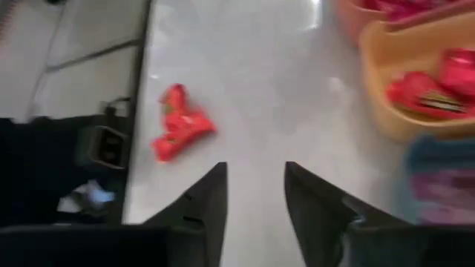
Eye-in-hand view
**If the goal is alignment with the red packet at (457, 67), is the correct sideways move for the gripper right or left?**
right

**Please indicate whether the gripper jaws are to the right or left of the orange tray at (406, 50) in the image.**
left

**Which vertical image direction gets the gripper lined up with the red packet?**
up

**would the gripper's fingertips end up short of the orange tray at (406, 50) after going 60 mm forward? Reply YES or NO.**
YES

